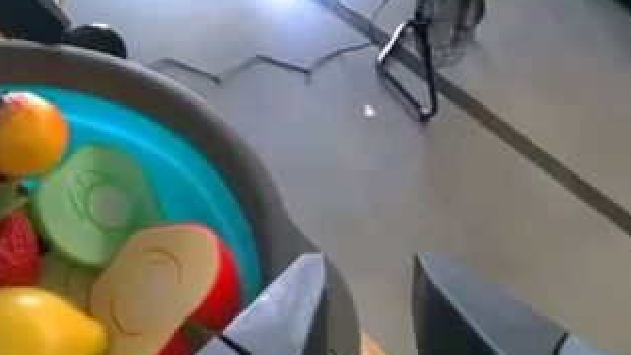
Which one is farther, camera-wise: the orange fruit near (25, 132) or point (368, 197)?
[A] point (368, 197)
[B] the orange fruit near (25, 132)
A
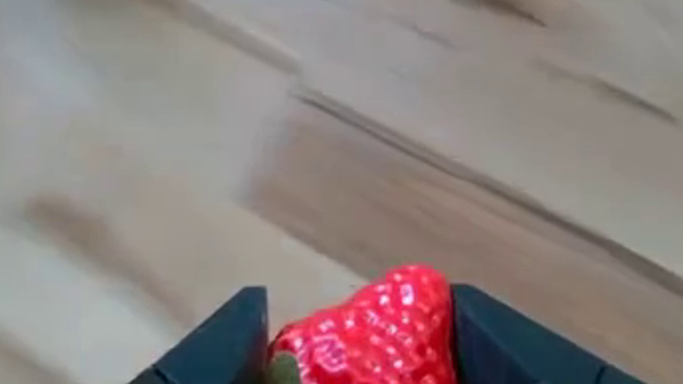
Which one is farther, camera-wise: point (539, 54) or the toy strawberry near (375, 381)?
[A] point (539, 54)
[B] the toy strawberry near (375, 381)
A
